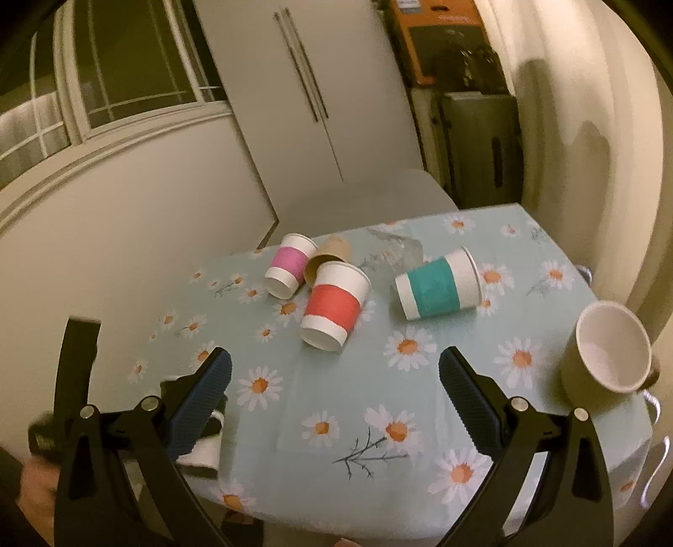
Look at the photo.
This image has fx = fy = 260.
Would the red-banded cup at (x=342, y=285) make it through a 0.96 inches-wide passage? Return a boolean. False
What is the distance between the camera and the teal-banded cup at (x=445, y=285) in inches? 10 inches
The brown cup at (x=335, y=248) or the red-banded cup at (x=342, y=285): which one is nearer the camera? The red-banded cup
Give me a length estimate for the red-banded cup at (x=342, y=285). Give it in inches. 4 inches
